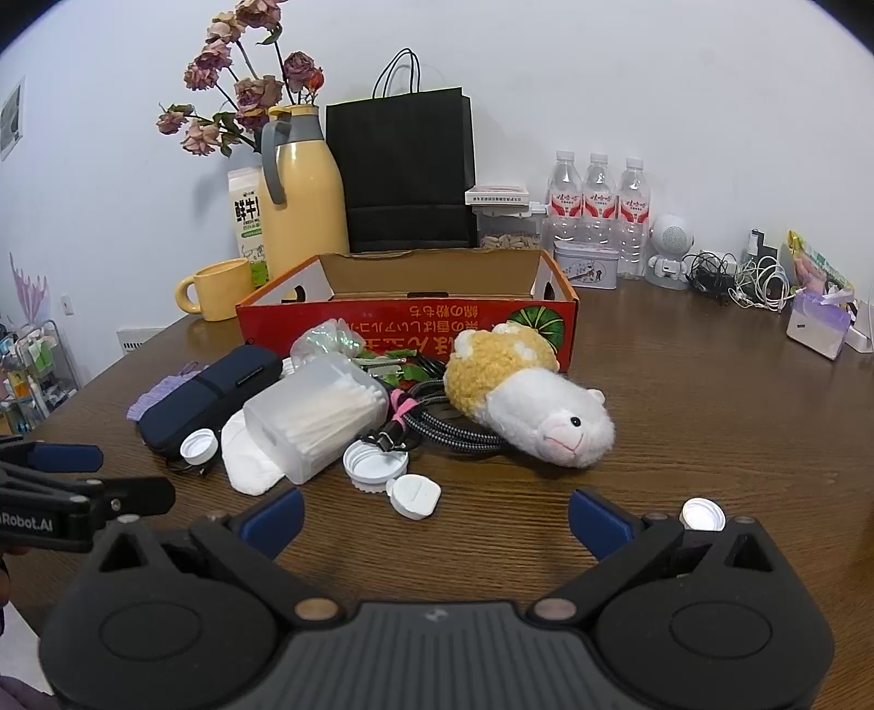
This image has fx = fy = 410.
[request] Which is smaller in real life, the white flip cap at pixel (414, 494) or the translucent white plastic container at pixel (305, 420)?
[reply] white flip cap
[request] Pick the yellow jug as your reference: is the plush hamster to the left or to the right in the frame?
[reply] right
[request] Which side of the image would the plush hamster move toward on its way to the translucent white plastic container at pixel (305, 420), the left or the right?
[reply] left
[request] Would getting the translucent white plastic container at pixel (305, 420) to the yellow jug involve moving it closer to the camera or farther from the camera?
[reply] farther
[request] Would carrying the yellow jug to the plush hamster move it farther from the camera or closer to the camera?
[reply] closer
[request] Express, in the camera's frame, the shift needed to bring the white flip cap at pixel (414, 494) to the location of the translucent white plastic container at pixel (305, 420): left/right, up/down, forward/back. Use mm.
[reply] left 70, up 41, forward 18
